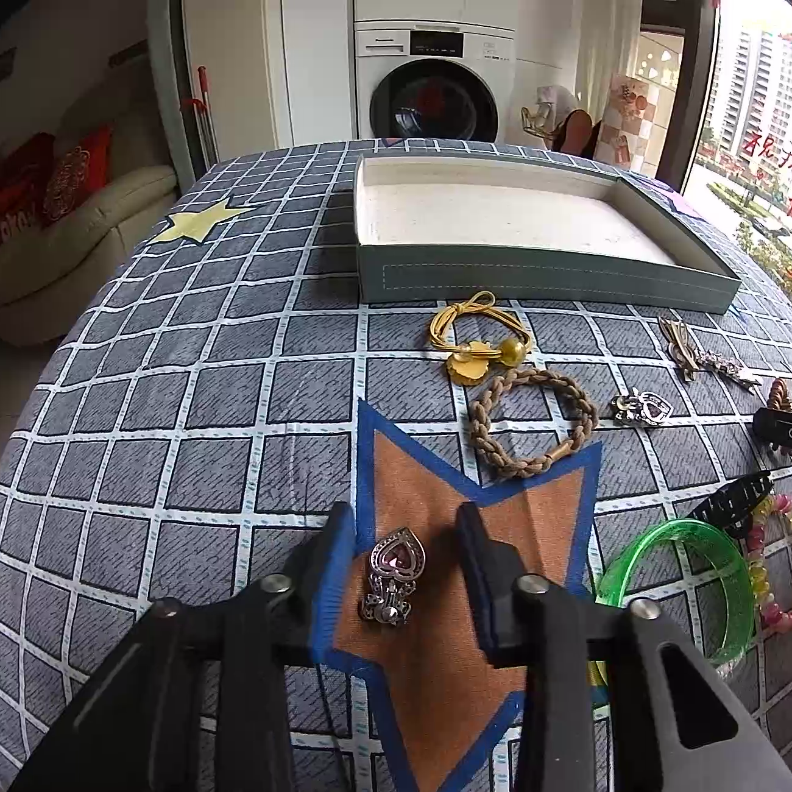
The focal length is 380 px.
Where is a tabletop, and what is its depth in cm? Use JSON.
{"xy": [170, 390], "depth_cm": 16.3}
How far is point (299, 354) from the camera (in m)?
0.180
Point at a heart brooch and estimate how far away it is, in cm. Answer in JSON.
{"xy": [392, 572], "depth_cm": 11.3}
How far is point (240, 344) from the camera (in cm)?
18.5
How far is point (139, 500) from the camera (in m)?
0.129
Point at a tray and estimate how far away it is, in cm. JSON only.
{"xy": [541, 284], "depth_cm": 19.7}
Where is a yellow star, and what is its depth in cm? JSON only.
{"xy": [198, 222], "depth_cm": 29.8}
